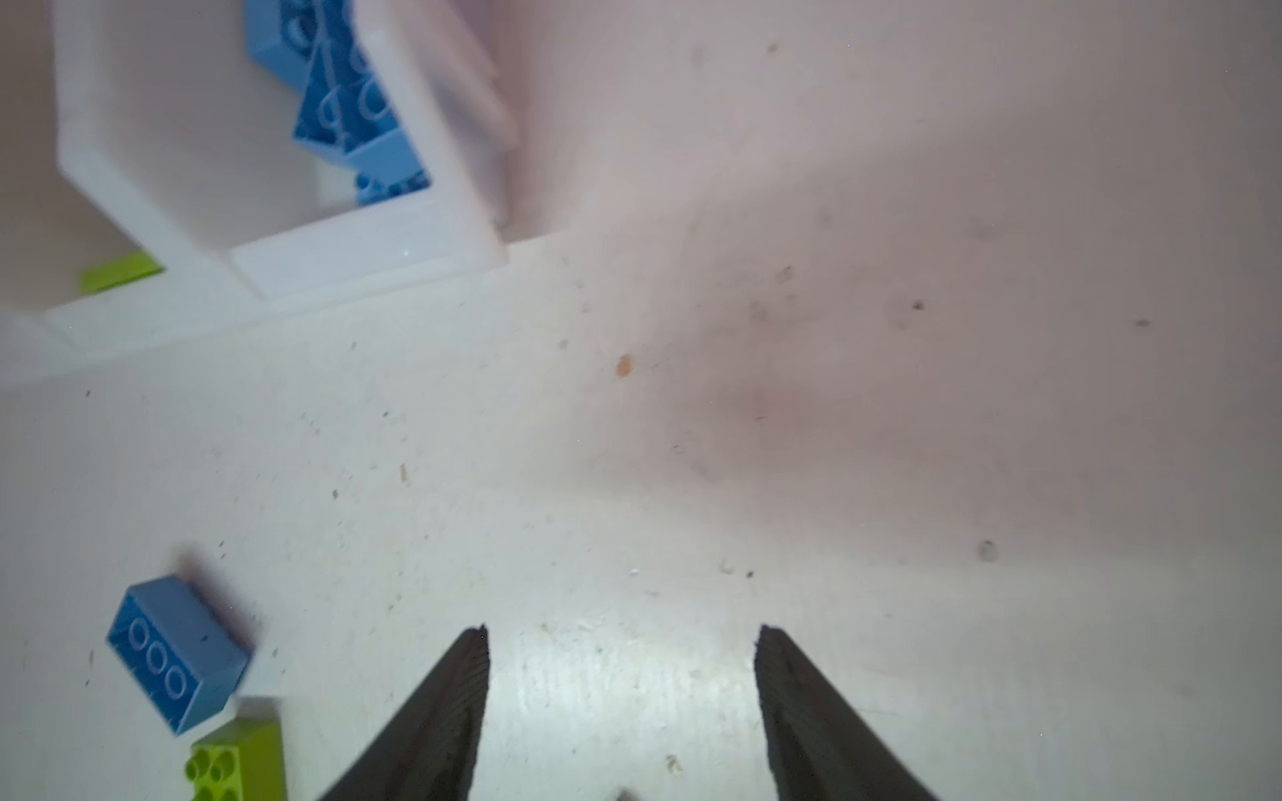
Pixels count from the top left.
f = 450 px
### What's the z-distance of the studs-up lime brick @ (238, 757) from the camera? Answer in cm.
20.0 cm

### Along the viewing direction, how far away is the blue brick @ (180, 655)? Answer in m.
0.206 m

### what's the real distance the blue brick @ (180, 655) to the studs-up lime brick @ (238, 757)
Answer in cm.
5.1 cm

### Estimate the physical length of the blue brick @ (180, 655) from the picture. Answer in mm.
71 mm

